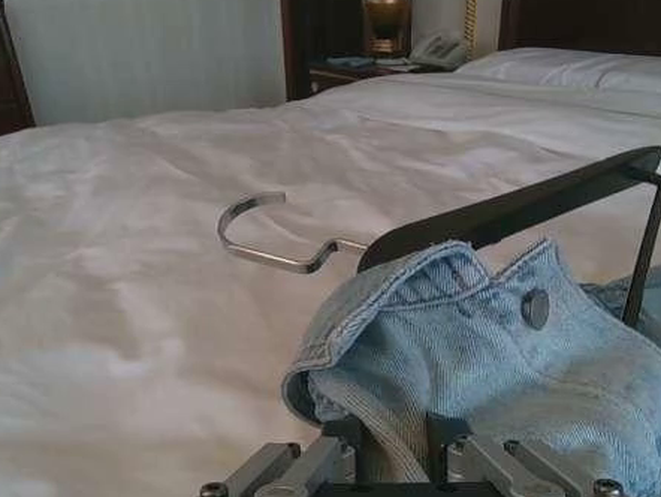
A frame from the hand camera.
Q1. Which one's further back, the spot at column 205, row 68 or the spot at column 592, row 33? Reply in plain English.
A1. It would be the spot at column 205, row 68.

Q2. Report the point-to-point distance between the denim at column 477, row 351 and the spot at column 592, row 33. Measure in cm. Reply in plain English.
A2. The distance is about 216.4 centimeters.

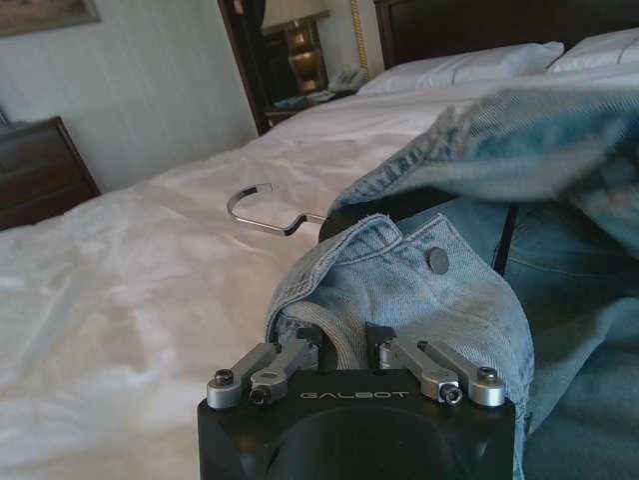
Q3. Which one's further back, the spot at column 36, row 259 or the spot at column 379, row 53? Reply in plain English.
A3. It would be the spot at column 379, row 53.

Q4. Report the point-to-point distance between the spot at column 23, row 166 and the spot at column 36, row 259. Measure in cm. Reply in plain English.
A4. The distance is about 188.2 centimeters.

